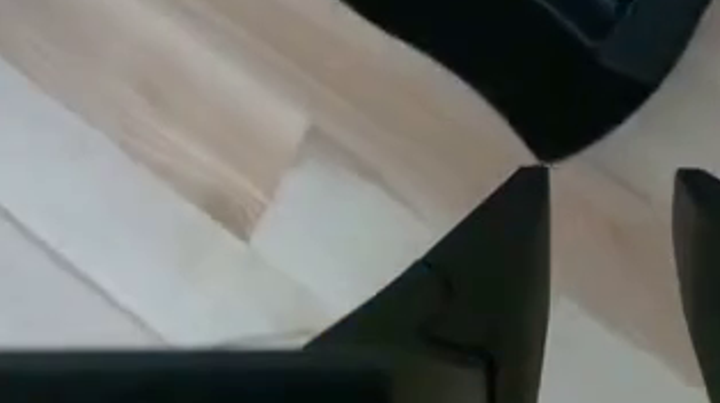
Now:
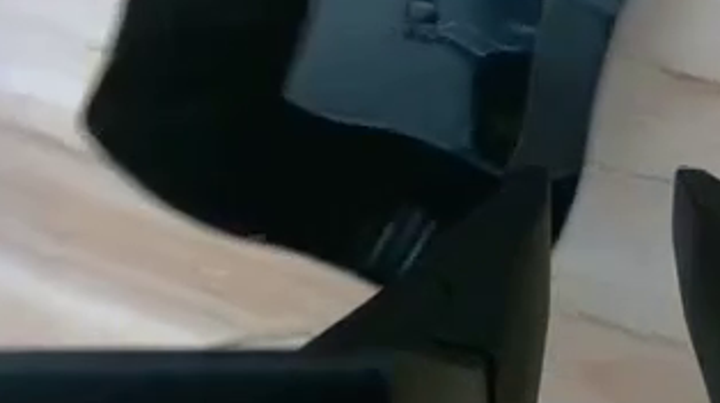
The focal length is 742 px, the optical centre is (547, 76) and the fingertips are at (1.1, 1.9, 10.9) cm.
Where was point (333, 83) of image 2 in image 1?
out of view
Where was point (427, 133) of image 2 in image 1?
out of view
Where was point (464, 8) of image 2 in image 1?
out of view
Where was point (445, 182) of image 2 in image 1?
[546, 38]
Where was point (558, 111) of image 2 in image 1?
[658, 11]
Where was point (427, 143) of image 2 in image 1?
[539, 4]
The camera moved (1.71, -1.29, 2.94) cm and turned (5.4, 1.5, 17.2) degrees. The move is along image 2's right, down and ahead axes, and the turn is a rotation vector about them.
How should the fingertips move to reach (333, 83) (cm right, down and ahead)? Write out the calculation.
In image 1: out of view, so can't triangulate
Depth by eye ≈ 13.4 cm
Right of the camera = (x - centre x) * depth / focal length = (333 - 547) * 13.4 / 742 = -3.9 cm
Down from the camera = (y - centre y) * depth / focal length = (83 - 76) * 13.4 / 742 = 0.1 cm
Offset = (right, down, depth) - fingertips = (-3.9, 0.1, 13.4) - (1.1, 1.9, 10.9) = (-5.0, -1.8, 2.5) cm
Would closing now pinch that exact spot? no
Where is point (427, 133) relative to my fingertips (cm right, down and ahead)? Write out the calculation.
In image 1: out of view, so can't triangulate
Depth by eye ≈ 13.3 cm
Right of the camera = (x - centre x) * depth / focal length = (427 - 547) * 13.3 / 742 = -2.2 cm
Down from the camera = (y - centre y) * depth / focal length = (133 - 76) * 13.3 / 742 = 1.0 cm
Offset = (right, down, depth) - fingertips = (-2.2, 1.0, 13.3) - (1.1, 1.9, 10.9) = (-3.3, -0.9, 2.4) cm
Would closing now pinch that exact spot? no
